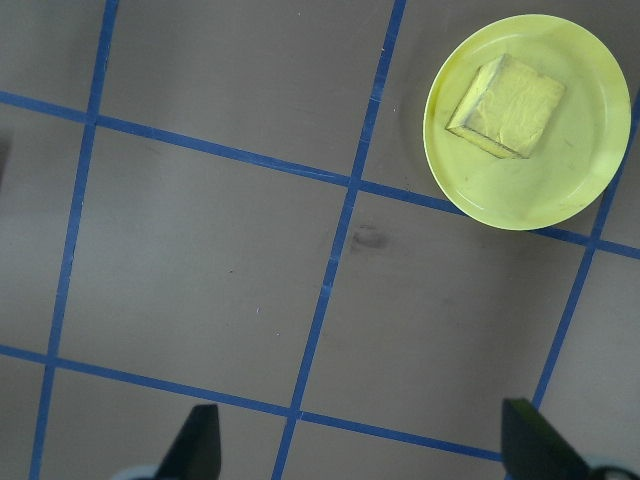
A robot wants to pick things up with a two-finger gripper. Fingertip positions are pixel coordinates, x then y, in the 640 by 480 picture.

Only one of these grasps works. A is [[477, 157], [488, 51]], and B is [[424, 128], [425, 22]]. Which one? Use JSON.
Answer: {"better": "A", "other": "misses"}

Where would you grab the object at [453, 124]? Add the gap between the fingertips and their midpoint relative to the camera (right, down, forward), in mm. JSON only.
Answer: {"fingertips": [[451, 93], [550, 127]], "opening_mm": 90, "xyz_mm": [149, -108, 388]}

